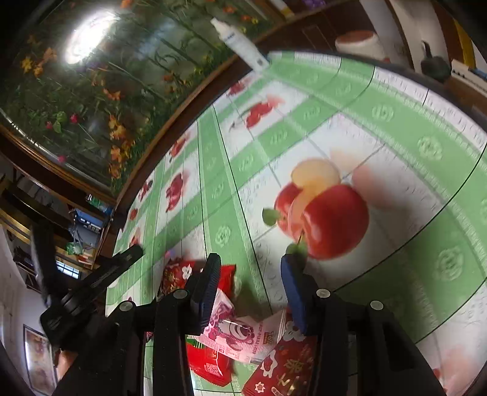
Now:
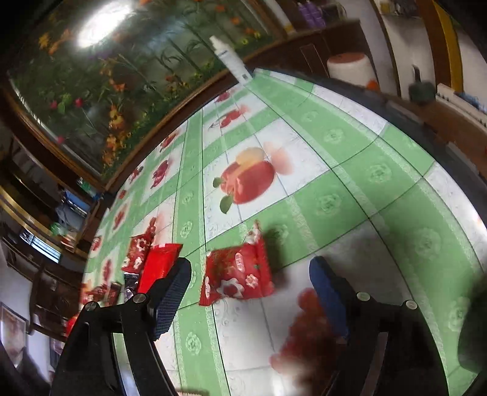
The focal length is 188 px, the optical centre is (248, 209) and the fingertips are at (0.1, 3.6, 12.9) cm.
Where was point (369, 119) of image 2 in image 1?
[468, 126]
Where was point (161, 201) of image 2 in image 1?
[184, 234]
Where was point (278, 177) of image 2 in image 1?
[374, 214]
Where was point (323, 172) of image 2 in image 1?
[438, 210]
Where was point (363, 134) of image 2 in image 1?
[464, 149]
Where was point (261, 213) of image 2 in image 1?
[363, 279]
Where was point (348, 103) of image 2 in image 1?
[435, 98]
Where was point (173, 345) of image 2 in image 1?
out of view
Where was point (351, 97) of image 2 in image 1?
[435, 90]
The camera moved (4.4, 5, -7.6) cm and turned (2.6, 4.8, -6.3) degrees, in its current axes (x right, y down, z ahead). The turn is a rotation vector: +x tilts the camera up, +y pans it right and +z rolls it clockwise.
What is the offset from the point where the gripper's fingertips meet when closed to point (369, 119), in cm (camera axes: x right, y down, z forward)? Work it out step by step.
In image 1: (468, 126)
Lens distortion: too large to triangulate
Estimated depth ≈ 14.3 cm
Right of the camera ≈ 12.1 cm
Down from the camera ≈ -9.1 cm
From the fingertips = (right, down, depth) − fingertips = (12.1, -9.1, 14.3) − (0.1, 3.6, 12.9) = (12.0, -12.7, 1.4) cm
Would closing now pinch that exact spot? no
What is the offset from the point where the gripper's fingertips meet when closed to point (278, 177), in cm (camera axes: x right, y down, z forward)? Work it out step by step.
In image 1: (374, 214)
Lens distortion: too large to triangulate
Estimated depth ≈ 18.5 cm
Right of the camera ≈ 3.0 cm
Down from the camera ≈ -3.3 cm
From the fingertips = (right, down, depth) − fingertips = (3.0, -3.3, 18.5) − (0.1, 3.6, 12.9) = (2.9, -6.9, 5.6) cm
Would closing now pinch that exact spot? no
